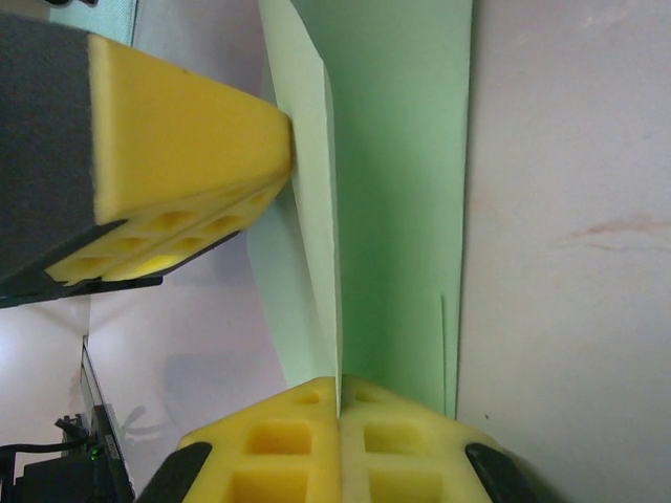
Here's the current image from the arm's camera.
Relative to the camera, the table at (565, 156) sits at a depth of 66 millimetres.
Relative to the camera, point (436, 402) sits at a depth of 83 millimetres.
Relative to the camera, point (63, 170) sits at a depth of 76 millimetres.
